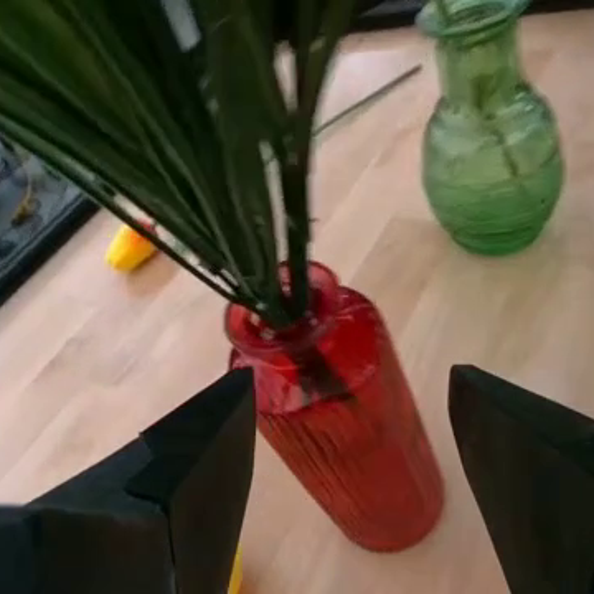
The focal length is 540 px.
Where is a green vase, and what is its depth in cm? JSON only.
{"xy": [490, 137], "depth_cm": 26.5}
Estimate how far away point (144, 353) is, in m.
0.362
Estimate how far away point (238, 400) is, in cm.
8.8
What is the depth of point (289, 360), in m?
0.140
